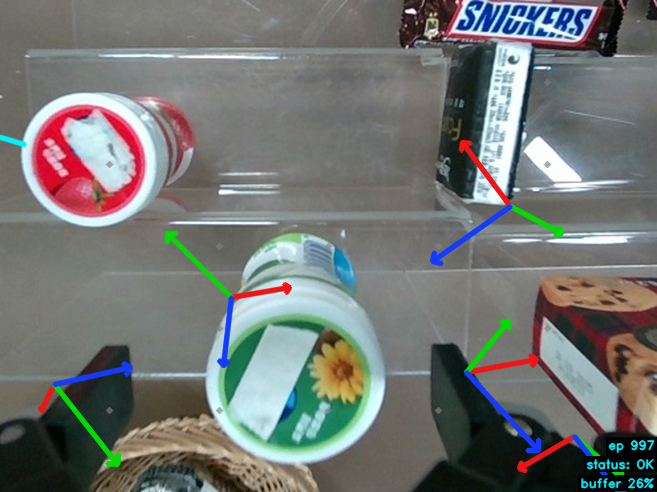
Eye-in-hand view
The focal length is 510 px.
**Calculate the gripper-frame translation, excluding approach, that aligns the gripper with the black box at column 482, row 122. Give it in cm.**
Right 8.6 cm; up 6.7 cm.

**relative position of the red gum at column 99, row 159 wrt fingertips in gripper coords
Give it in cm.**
Left 7.7 cm; up 5.3 cm; forward 5.5 cm.

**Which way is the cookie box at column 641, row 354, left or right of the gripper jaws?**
Right.

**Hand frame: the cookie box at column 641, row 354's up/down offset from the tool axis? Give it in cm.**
Down 0.9 cm.

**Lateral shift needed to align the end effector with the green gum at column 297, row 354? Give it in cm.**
Right 0.5 cm.

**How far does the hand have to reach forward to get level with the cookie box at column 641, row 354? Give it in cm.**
1.5 cm.

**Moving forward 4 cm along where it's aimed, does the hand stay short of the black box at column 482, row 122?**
Yes.

